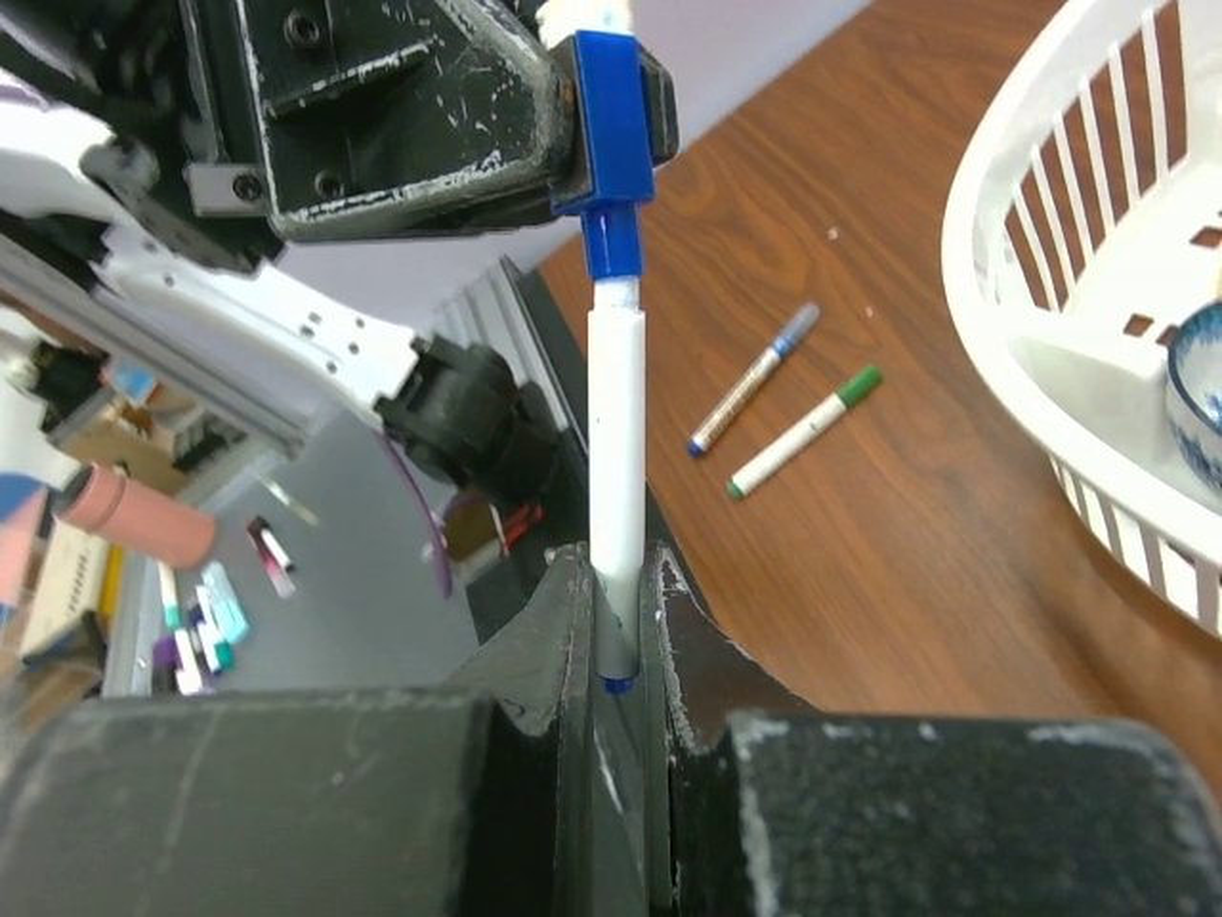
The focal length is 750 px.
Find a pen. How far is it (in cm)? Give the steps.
Location: (753, 381)
Edges: (690, 453), (815, 306)
Apparent size = sqrt((815 - 690)**2 + (453 - 306)**2) = 193 px
Physical size ~ 13.8 cm
Depth = focal length * physical size / apparent size = 750 * 13.8 / 193 = 53.6 cm
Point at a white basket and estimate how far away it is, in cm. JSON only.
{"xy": [1079, 209], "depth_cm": 38.5}
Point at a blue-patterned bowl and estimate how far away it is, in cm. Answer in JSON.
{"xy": [1194, 354], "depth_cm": 30.5}
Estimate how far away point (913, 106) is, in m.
0.586
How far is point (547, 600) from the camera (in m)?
0.113
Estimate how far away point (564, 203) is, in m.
0.111
